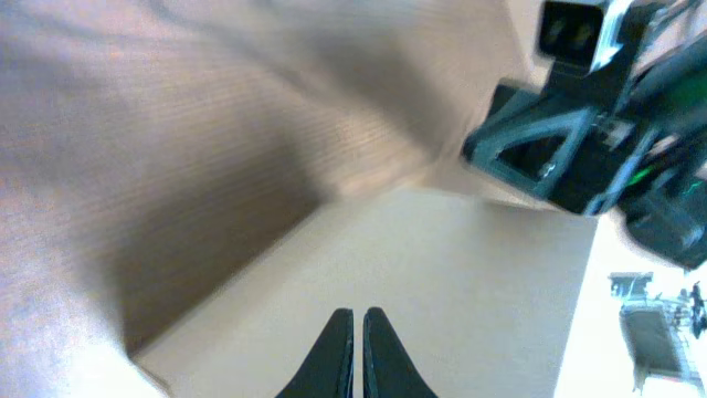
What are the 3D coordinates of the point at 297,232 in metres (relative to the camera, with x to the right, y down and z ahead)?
(-0.053, 0.030, 0.331)

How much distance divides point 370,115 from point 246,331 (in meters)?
0.29

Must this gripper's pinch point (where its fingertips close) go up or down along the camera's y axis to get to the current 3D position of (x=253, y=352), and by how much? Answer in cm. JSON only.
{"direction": "down", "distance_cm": 4.9}

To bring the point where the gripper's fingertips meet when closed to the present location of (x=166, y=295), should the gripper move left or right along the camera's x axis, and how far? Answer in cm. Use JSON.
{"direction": "left", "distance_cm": 13.0}

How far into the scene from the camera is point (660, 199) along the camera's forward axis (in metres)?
0.26

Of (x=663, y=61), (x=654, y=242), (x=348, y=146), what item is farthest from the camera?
(x=348, y=146)

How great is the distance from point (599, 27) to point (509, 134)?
7.7 centimetres

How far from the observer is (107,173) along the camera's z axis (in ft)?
0.78

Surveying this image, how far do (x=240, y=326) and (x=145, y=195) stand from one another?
11.5cm

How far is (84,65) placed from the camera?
9.39 inches

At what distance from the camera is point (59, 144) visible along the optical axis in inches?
8.73

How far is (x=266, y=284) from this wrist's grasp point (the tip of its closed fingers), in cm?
18.1

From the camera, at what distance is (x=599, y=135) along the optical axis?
21.8 centimetres

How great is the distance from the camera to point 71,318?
211mm

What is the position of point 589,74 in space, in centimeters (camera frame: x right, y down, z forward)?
(14.5, -7.8, 22.1)

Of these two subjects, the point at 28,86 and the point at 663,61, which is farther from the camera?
the point at 663,61

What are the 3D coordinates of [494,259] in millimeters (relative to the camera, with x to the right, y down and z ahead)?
(74, 32, 192)

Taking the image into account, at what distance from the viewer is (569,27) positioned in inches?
8.25

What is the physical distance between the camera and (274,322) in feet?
0.70

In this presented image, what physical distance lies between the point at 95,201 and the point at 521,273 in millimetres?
258

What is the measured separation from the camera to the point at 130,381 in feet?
0.74

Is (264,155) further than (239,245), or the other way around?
(264,155)

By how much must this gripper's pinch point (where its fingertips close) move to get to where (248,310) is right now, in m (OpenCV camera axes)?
(-0.071, 0.040, 0.144)

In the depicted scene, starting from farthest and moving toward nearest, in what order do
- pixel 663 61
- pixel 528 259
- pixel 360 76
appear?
pixel 360 76 > pixel 663 61 > pixel 528 259

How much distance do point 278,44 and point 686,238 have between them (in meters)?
0.38

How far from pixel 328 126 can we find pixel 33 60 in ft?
0.77

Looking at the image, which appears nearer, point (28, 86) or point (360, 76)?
point (28, 86)
